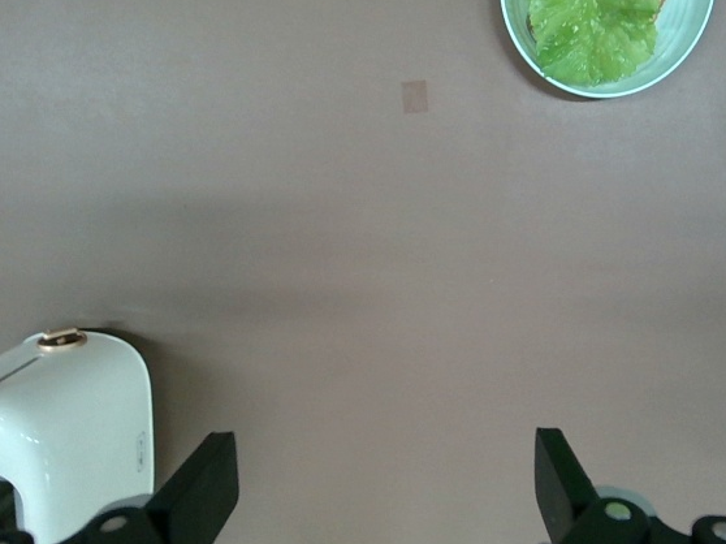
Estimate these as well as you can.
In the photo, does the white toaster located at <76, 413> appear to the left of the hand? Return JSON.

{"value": true}

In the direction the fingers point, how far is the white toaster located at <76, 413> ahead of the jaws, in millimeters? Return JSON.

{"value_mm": 247}

